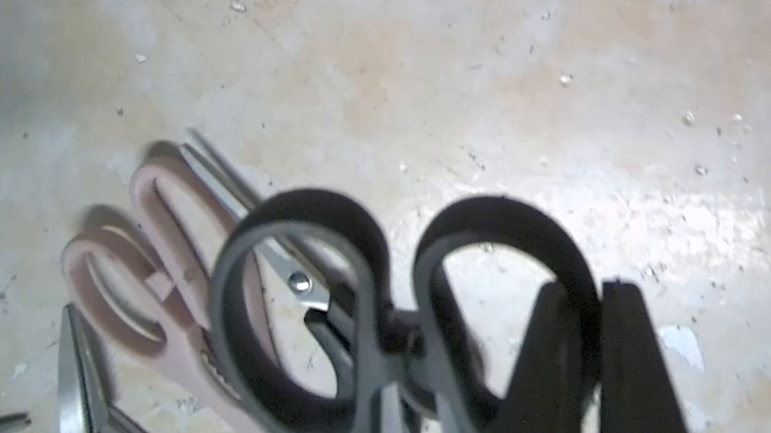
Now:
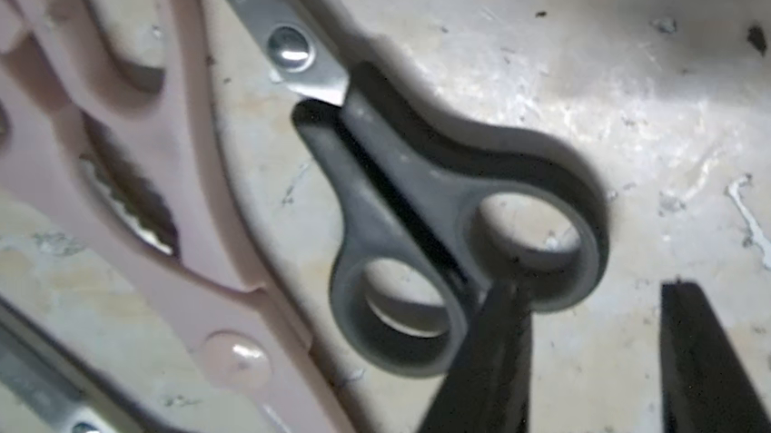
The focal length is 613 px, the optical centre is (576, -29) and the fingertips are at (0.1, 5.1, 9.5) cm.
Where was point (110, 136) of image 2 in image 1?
[215, 339]
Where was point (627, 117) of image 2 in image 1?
[479, 299]
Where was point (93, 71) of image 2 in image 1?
[205, 304]
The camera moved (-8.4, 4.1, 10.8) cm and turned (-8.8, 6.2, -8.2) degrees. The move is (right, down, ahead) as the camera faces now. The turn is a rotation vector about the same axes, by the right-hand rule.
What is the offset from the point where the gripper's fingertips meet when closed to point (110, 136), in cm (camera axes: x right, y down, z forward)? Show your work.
In image 1: (215, 339)
Lens distortion: small, but non-square pixels can throw off triangulation
Depth by eye ≈ 13.5 cm
Right of the camera ≈ -10.4 cm
Down from the camera ≈ 3.4 cm
Offset = (right, down, depth) - fingertips = (-10.4, 3.4, 13.5) - (0.1, 5.1, 9.5) = (-10.5, -1.7, 4.0) cm
Between the fingers? no
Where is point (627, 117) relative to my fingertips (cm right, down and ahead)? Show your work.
In image 1: (479, 299)
Lens distortion: small
Without the rotation = (479, 299) rotated by (8.8, -6.2, 8.2) degrees = (380, 173)
Parallax in x = 380 - 627 = -247 px
Pixels from centre = 380 - 576 = -196 px
Depth = (focal length · move right - pixels from centre · move ahead) / parallax = (613 · (-8.4) - (-196) · 10.8) / (-247) = (-5149.2 - (-2116.8)) / (-247) = -3032.4 / (-247) = 12.3 cm
Right of the camera ≈ 1.0 cm
Down from the camera ≈ 2.7 cm
Offset = (right, down, depth) - fingertips = (1.0, 2.7, 12.3) - (0.1, 5.1, 9.5) = (0.9, -2.4, 2.8) cm
Between the fingers? no
